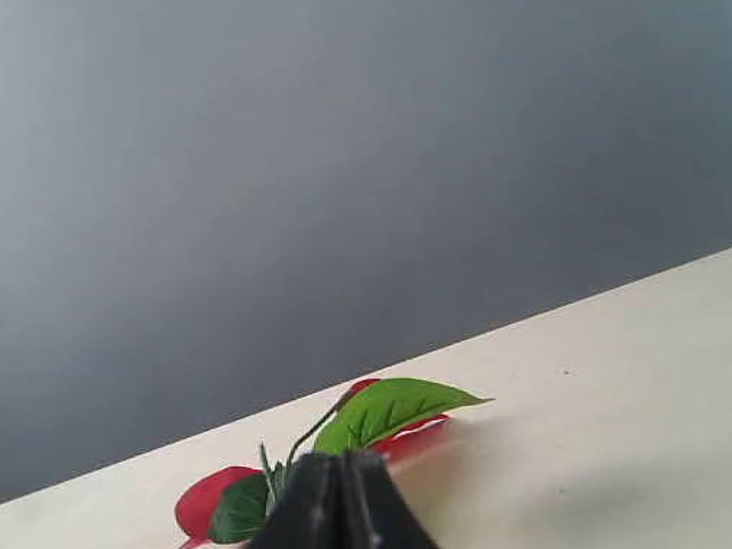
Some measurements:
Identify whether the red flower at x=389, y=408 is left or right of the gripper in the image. Going by the photo, right.
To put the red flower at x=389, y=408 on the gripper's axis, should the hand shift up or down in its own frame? The gripper should go down.
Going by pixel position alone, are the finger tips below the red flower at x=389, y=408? Yes.
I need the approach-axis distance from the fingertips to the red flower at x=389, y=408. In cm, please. 29.6 centimeters or so.
